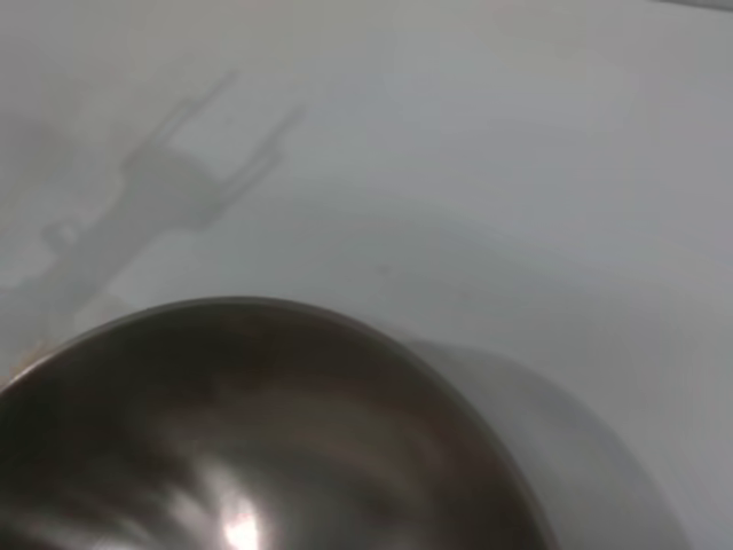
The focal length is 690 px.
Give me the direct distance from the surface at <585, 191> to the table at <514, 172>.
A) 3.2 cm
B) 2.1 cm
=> A
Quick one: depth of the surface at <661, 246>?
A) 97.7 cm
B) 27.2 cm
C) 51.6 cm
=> B
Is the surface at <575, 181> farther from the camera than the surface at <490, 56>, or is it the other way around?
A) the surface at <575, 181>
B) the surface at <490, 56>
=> B
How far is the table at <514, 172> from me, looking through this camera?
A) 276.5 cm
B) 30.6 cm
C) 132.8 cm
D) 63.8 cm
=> B
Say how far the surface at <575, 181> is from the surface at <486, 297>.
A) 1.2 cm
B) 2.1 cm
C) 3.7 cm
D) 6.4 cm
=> D
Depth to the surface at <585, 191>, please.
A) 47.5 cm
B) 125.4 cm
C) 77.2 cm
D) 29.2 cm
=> D
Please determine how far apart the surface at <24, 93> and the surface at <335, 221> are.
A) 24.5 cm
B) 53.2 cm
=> A
